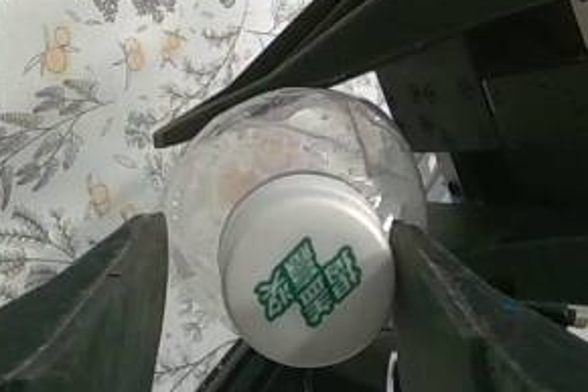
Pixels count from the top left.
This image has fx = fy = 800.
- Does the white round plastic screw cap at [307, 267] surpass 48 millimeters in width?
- no
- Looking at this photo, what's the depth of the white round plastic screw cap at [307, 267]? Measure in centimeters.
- approximately 12.8 centimeters
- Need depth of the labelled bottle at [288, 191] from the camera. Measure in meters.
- approximately 0.131 meters
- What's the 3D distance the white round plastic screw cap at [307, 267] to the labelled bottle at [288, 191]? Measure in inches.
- approximately 0.5 inches
